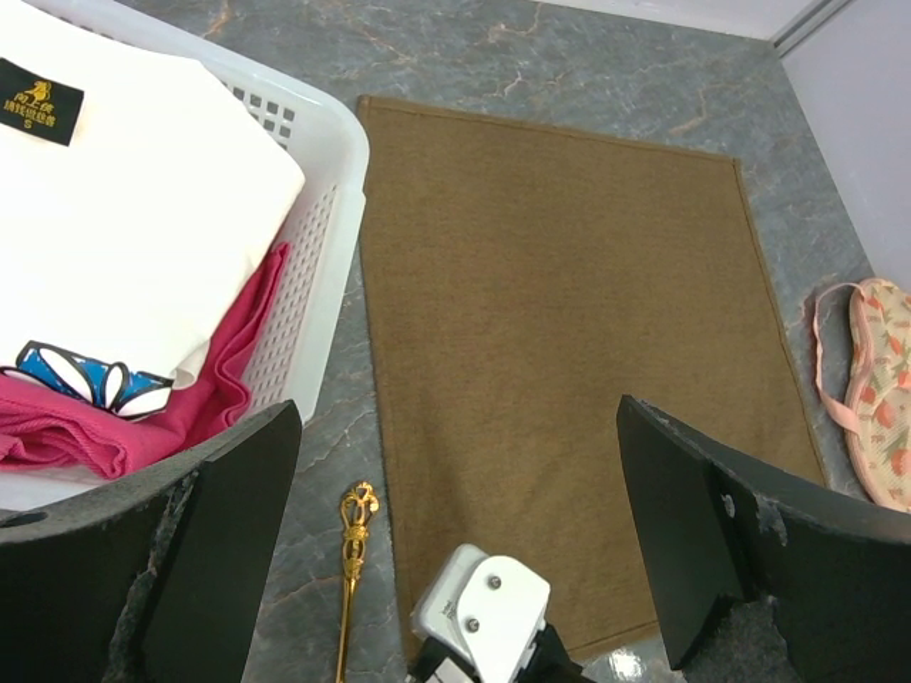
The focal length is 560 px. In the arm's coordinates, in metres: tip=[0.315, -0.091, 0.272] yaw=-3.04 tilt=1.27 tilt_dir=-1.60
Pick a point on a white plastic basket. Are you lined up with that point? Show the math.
White plastic basket: at (308, 121)
Going straight down, the gripper lands at: (315, 500)
Error right in the picture ≈ -0.040 m
Error up in the picture ≈ 0.223 m
Picture right, in the arm's axes = (cos(yaw), sin(yaw)) = (cos(-3.04), sin(-3.04)) = (-0.995, -0.101)
Picture up, in the arm's axes = (-sin(yaw), cos(yaw)) = (0.101, -0.995)
Move = error right × picture right + error up × picture up = -0.040 × (-0.995, -0.101) + 0.223 × (0.101, -0.995) = (0.062, -0.218) m
New position = tip + move = (0.315, -0.091) + (0.062, -0.218) = (0.377, -0.309) m
Distance to move = √(0.062² + (-0.218)²) = 0.227 m
Lined up (within 0.02 m)? 0.227 ≥ 0.02, so no
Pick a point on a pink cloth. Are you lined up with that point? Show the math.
Pink cloth: at (49, 430)
Going straight down, the gripper lands at: (315, 500)
Error right in the picture ≈ -0.138 m
Error up in the picture ≈ 0.019 m
Picture right, in the arm's axes = (cos(yaw), sin(yaw)) = (cos(-3.04), sin(-3.04)) = (-0.995, -0.101)
Picture up, in the arm's axes = (-sin(yaw), cos(yaw)) = (0.101, -0.995)
Move = error right × picture right + error up × picture up = -0.138 × (-0.995, -0.101) + 0.019 × (0.101, -0.995) = (0.139, -0.005) m
New position = tip + move = (0.315, -0.091) + (0.139, -0.005) = (0.454, -0.096) m
Distance to move = √(0.139² + (-0.005)²) = 0.139 m
Lined up (within 0.02 m)? 0.139 ≥ 0.02, so no
